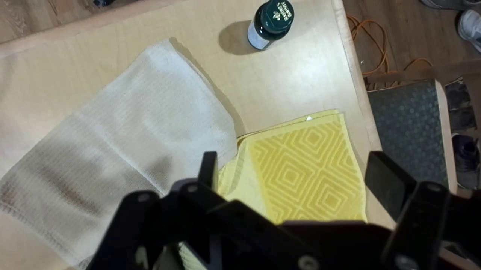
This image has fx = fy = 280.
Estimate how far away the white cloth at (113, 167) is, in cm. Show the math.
Actual span ~ 35.3 cm
Edge pixels: (38, 233), (210, 85)
Span in pixels = sqrt((210 - 38)**2 + (233 - 85)**2) = 227 px
Distance from the camera = focal length * actual span / span in pixels = 280 * 35.3 / 227 = 43.5 cm
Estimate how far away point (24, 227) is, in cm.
43.1
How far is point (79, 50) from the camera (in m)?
0.41
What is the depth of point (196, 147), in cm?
43.8
